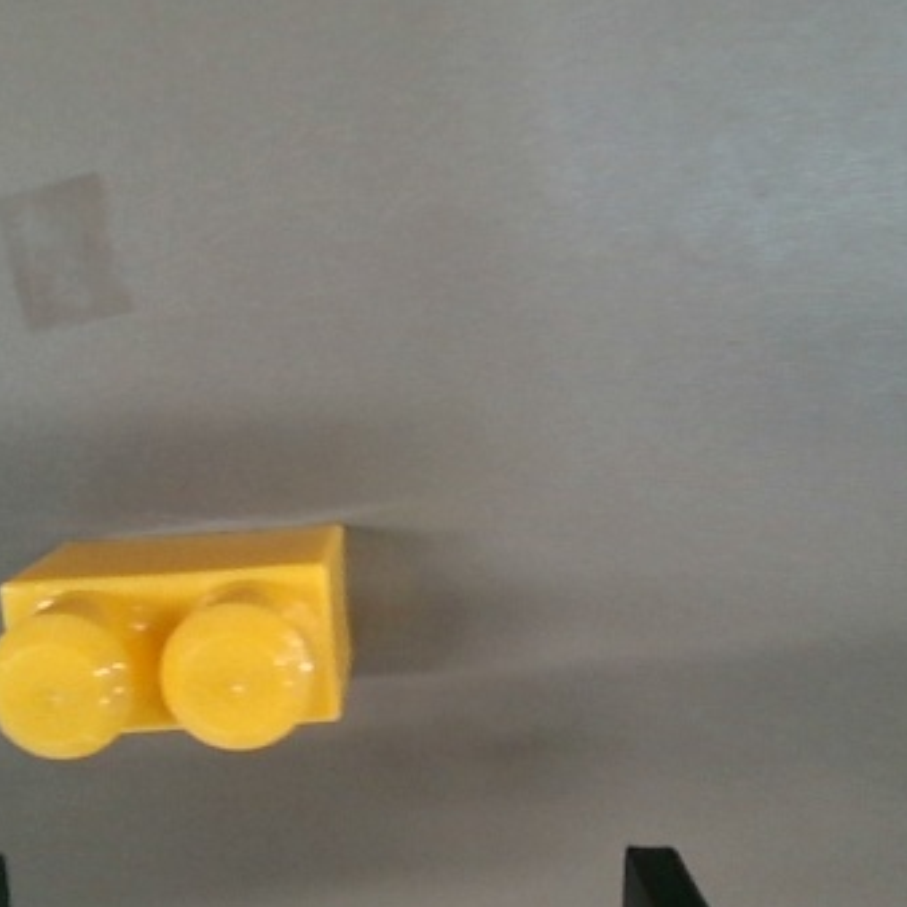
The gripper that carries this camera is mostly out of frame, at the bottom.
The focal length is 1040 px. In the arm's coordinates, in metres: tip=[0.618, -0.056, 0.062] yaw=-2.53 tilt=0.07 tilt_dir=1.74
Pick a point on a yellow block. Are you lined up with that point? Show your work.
Yellow block: pixel (202, 634)
Going straight down, the gripper lands at: (349, 709)
Error right in the image ≈ -0.021 m
Error up in the image ≈ 0.033 m
Image right, in the arm's axes = (cos(yaw), sin(yaw)) = (cos(-2.53), sin(-2.53)) = (-0.819, -0.574)
Image up, in the arm's axes = (-sin(yaw), cos(yaw)) = (0.574, -0.819)
Move = error right × image right + error up × image up = -0.021 × (-0.819, -0.574) + 0.033 × (0.574, -0.819) = (0.036, -0.015) m
Target = tip + move = (0.618, -0.056) + (0.036, -0.015) = (0.654, -0.071) m
Length of the move = √(0.036² + (-0.015)²) = 0.039 m
Lined up (within 0.02 m)? 0.039 ≥ 0.02, so no
